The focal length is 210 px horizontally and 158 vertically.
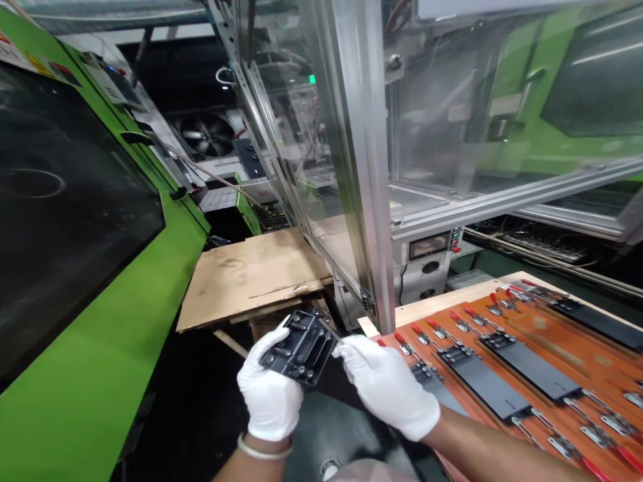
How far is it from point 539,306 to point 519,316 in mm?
107

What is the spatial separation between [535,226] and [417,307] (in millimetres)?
1535

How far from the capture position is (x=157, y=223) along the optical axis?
87.7 cm

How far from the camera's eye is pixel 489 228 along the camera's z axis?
6.168ft

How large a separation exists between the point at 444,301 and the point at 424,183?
79.1 centimetres

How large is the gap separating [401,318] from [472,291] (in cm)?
37.1

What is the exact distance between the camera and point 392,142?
3.606 ft

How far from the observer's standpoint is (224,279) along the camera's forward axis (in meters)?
0.79

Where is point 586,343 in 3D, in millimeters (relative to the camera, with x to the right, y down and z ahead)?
(809, 415, 634)

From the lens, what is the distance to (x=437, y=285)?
1.30 metres

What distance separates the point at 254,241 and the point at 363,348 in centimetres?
87.6

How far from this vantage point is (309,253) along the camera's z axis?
84.0 centimetres

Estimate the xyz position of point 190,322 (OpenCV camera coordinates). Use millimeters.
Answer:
(-388, 319, 627)

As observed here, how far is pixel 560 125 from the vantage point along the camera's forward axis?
3.419 ft

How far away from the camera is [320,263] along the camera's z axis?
76.8cm

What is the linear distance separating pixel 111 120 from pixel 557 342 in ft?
6.16

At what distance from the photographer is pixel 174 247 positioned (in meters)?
0.83

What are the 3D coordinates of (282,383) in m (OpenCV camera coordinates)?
(-0.042, 0.203, 0.227)
